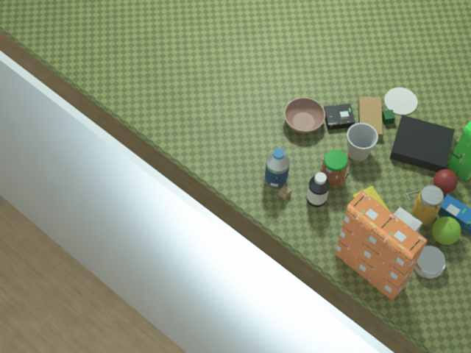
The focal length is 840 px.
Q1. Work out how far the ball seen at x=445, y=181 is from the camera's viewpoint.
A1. ~2.32 m

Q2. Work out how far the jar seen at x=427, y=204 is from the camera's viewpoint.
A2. ~2.22 m

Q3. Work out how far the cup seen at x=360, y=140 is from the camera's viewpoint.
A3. ~2.43 m

